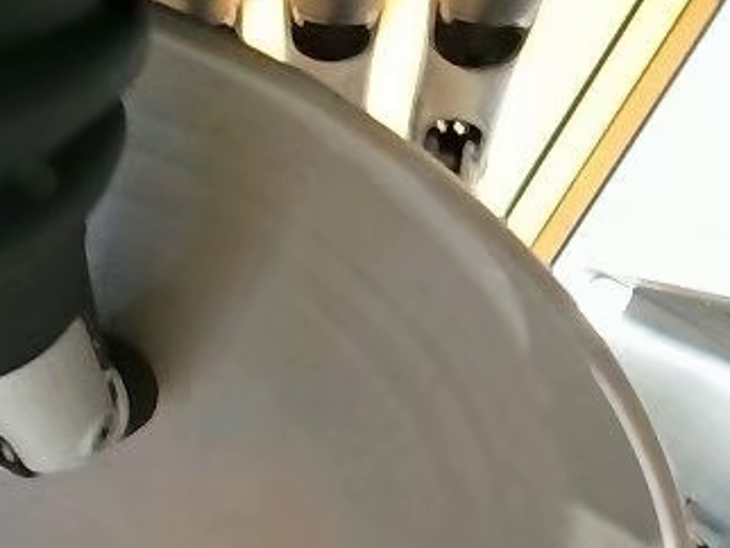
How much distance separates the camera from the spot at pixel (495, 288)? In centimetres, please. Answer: 10.6
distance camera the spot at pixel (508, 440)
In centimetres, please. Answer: 11.9
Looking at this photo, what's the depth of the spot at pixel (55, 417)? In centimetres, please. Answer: 8.5
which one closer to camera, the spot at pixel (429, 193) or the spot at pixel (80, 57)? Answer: spot at pixel (80, 57)
